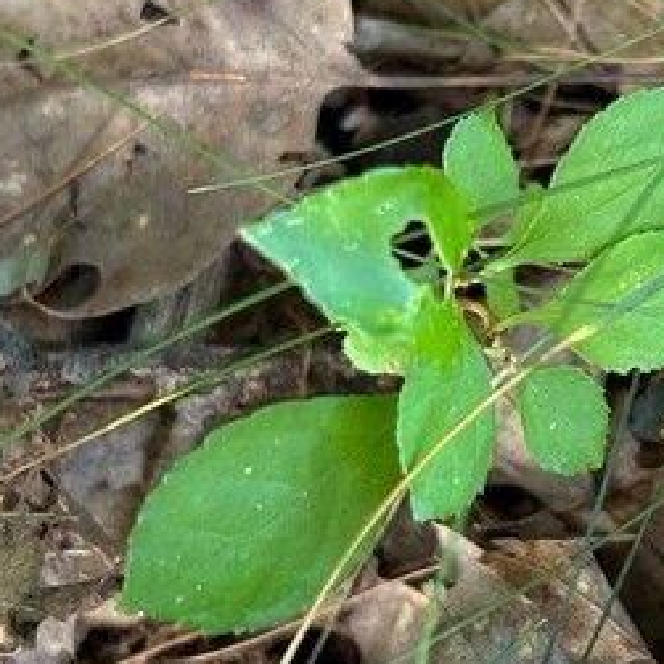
Can you tell how far the young plant shoot @ (445, 347) is from the camera, in meters? Digits only.
0.303
How far is the fallen oak leaf @ (96, 35) from where the picture was taken, in meters? Digits only.
0.361
From where this photo was taken, how far away is pixel (652, 223), in meters? Digits only.
0.323
Seen from the camera, which is farther off, pixel (522, 25) or the green leaf @ (265, 514)?
pixel (522, 25)
